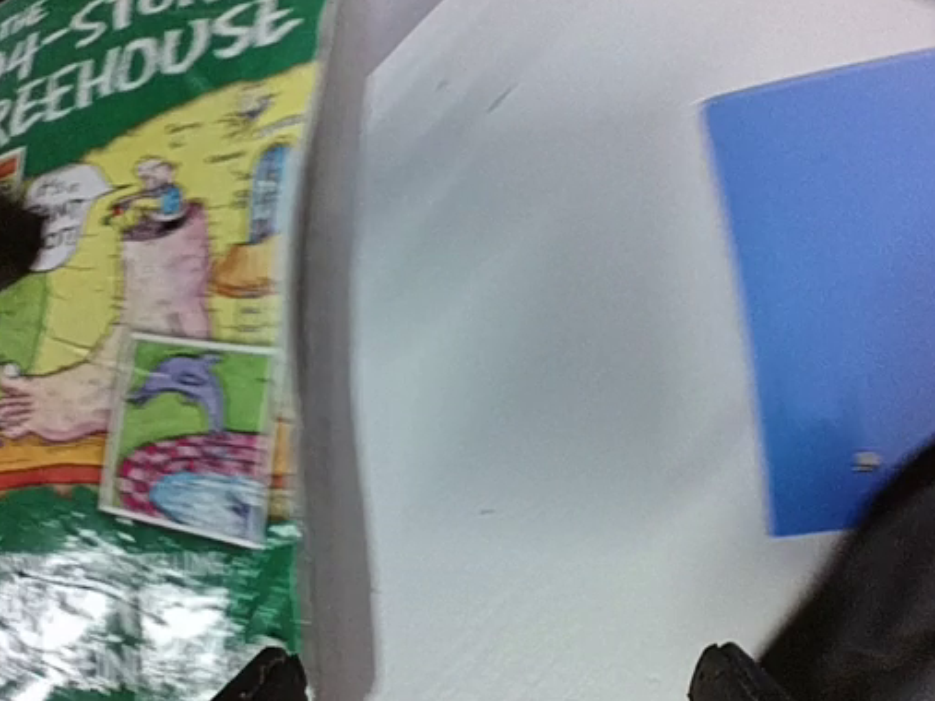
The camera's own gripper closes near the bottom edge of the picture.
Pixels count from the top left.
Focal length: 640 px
camera-to-blue sheet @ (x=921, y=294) distance = 22.1 cm.
the blue sheet lateral side vs the fingertips = Right.
the blue sheet up/down offset (gripper frame) = Up 1.3 cm.
